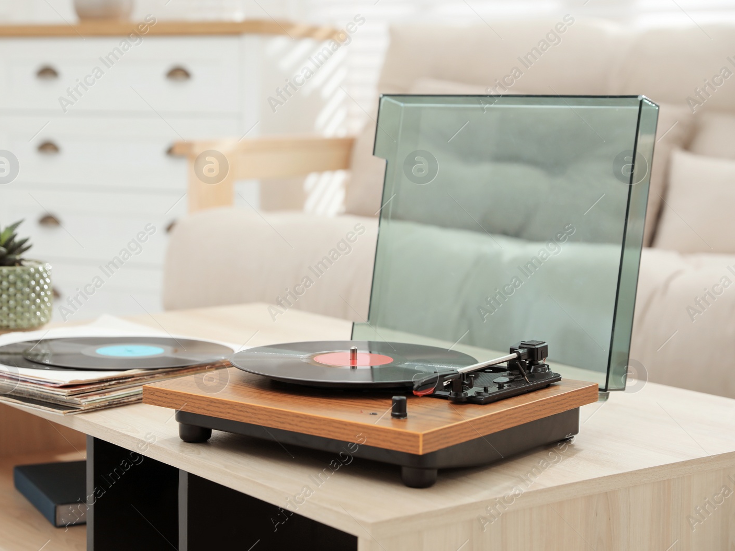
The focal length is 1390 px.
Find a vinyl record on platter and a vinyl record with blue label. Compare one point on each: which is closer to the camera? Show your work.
Vinyl record on platter: at (348, 367), depth ≈ 147.6 cm
Vinyl record with blue label: at (110, 353), depth ≈ 176.8 cm
Depths: 147.6 < 176.8
Closer: vinyl record on platter
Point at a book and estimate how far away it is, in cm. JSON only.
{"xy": [55, 490], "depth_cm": 177.6}
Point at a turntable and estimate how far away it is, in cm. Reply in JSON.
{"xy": [461, 296], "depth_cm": 186.3}
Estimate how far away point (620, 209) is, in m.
1.70
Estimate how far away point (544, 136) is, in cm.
181.9
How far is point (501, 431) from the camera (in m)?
1.39
